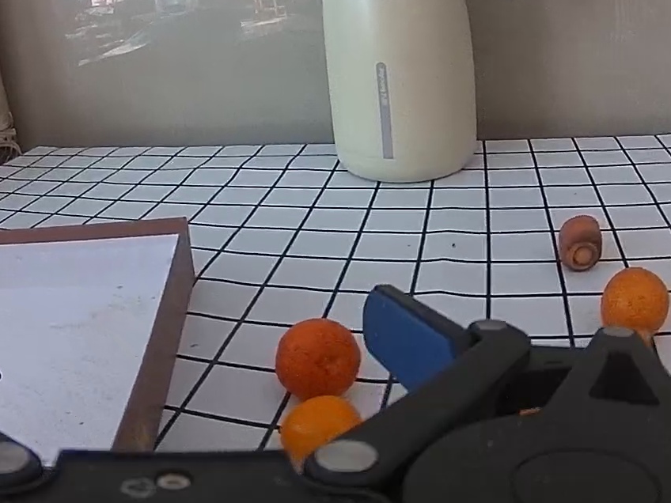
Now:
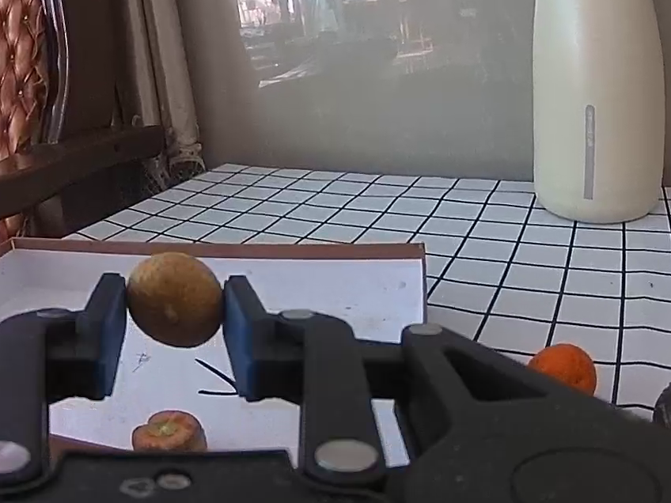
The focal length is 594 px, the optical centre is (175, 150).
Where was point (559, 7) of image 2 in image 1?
out of view
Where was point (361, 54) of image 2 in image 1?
[159, 27]
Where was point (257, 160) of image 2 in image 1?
[71, 141]
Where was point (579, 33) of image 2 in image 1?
out of view
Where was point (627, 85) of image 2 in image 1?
[422, 39]
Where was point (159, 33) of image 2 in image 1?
out of view
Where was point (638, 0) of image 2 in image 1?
out of view
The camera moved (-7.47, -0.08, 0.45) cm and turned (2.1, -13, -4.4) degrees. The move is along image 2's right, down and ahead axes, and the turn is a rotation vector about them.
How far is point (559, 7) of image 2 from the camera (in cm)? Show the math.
In image 1: out of view, so can't triangulate
Depth by eye ≈ 41.0 cm
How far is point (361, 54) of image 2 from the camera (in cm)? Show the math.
In image 1: (159, 27)
Lens distortion: too large to triangulate
Depth by eye ≈ 68.6 cm
